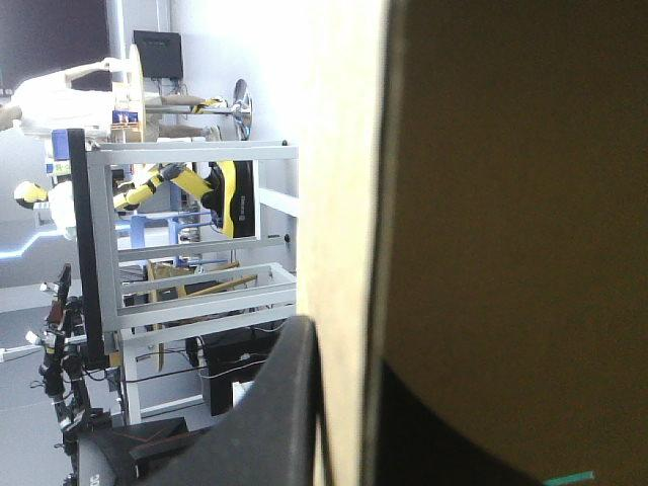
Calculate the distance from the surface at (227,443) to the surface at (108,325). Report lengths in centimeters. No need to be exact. approximately 126 centimetres
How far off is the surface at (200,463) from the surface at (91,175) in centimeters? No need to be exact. approximately 121 centimetres
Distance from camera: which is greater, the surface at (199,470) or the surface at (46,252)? the surface at (46,252)
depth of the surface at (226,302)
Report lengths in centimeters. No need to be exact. approximately 138 centimetres
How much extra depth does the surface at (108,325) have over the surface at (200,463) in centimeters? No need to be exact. approximately 114 centimetres
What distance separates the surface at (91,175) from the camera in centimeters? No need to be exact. approximately 115 centimetres
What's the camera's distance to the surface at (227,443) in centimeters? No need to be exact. approximately 7 centimetres
